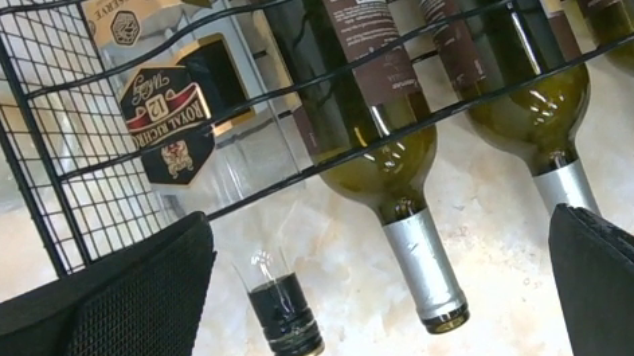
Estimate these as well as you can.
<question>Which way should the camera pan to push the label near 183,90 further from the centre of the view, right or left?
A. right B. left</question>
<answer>A</answer>
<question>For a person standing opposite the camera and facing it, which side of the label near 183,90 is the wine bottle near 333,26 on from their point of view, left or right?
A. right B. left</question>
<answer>B</answer>
